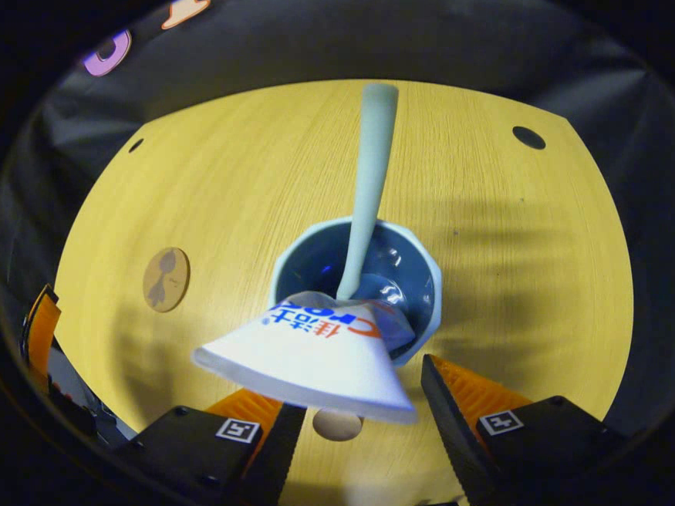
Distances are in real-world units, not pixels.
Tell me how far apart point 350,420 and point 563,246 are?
28.3 centimetres

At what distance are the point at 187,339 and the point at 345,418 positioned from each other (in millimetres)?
181

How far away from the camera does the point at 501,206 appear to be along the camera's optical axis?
0.208m

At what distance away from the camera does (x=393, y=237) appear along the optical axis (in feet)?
0.384

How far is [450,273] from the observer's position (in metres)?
0.194

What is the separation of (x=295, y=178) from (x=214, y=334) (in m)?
0.207

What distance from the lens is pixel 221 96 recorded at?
0.424 m

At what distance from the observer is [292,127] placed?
310mm

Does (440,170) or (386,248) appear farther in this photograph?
(440,170)

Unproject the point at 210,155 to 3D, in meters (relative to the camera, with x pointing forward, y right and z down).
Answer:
(0.322, -0.203, -0.171)

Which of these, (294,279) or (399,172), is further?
(399,172)

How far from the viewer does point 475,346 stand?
0.166 meters

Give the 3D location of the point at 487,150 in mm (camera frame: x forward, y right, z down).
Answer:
(239, 180, -146)

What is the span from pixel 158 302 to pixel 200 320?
7.4cm

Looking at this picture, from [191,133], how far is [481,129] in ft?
1.670

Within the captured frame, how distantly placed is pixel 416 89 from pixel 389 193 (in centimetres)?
26.7

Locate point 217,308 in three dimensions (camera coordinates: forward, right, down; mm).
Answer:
(221, -121, 61)

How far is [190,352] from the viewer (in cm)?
20.7

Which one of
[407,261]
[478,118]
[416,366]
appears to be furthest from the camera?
[478,118]

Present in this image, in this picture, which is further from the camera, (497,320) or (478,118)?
(478,118)

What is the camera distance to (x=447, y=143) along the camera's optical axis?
0.252m

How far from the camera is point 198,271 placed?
241 mm

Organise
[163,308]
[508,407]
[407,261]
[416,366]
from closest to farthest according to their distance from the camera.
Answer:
[508,407] → [407,261] → [416,366] → [163,308]
